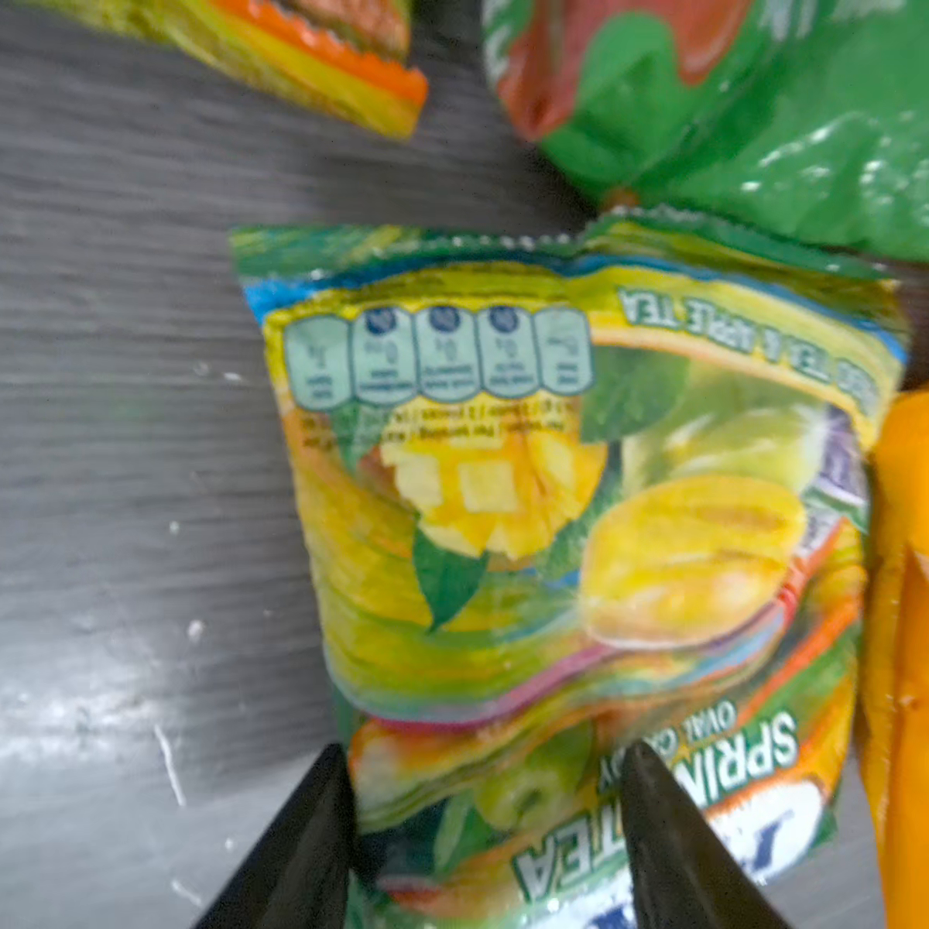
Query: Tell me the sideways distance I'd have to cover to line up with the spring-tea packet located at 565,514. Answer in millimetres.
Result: right 10
